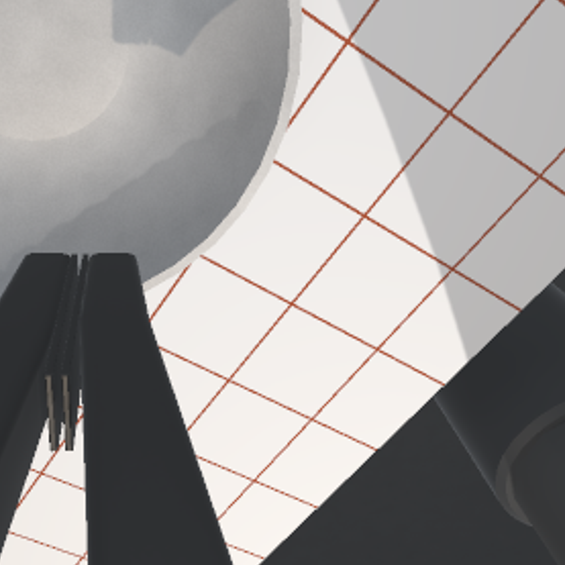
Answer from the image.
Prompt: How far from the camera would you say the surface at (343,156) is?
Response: Looks like 206 mm.

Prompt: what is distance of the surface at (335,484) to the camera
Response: 295 mm or so.

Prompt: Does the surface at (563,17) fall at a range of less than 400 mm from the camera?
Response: yes

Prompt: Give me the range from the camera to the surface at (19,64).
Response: Looks like 161 mm.

